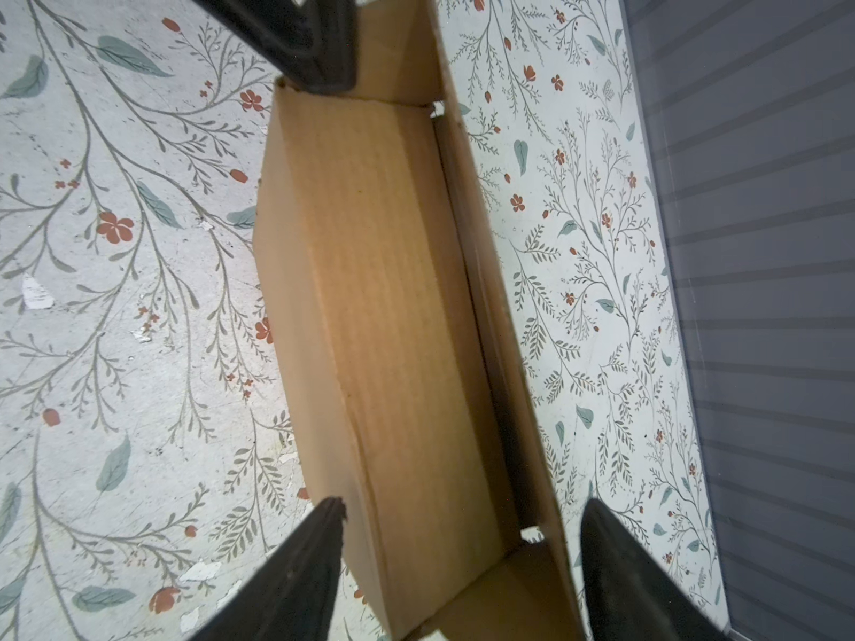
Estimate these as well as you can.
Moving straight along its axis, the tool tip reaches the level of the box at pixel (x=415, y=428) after 0.8 inches.
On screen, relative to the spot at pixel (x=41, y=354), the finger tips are lower.
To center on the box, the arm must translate left.
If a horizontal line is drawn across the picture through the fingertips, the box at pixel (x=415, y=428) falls above it.
